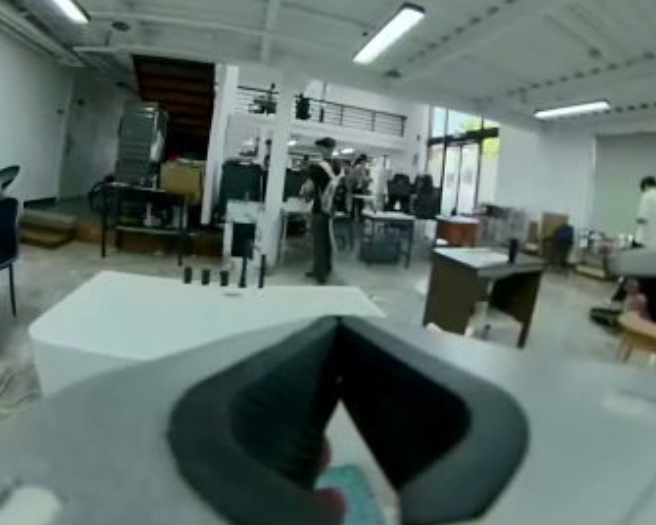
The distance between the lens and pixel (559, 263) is 473.8 cm.
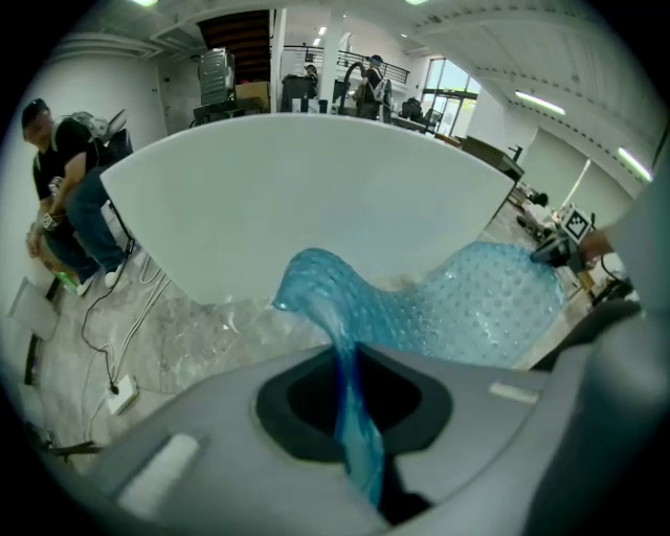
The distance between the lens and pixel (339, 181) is 33.1 cm.
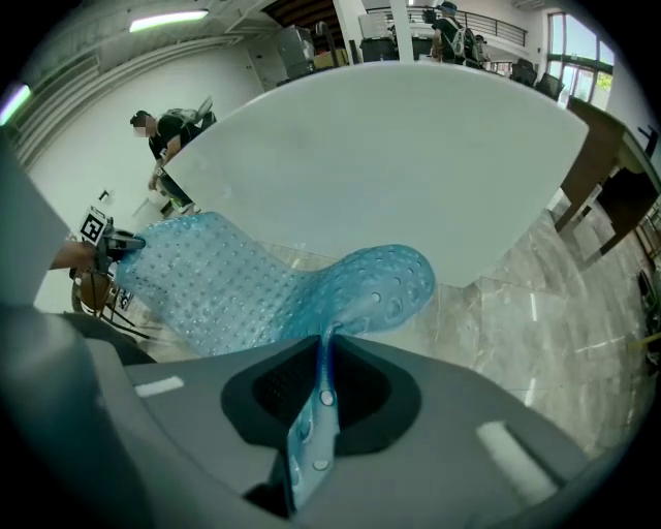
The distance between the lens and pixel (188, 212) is 151.0 cm.
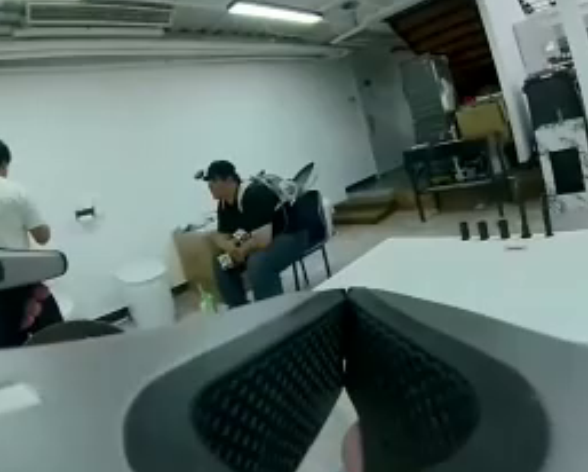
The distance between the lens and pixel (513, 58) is 349.7 cm.
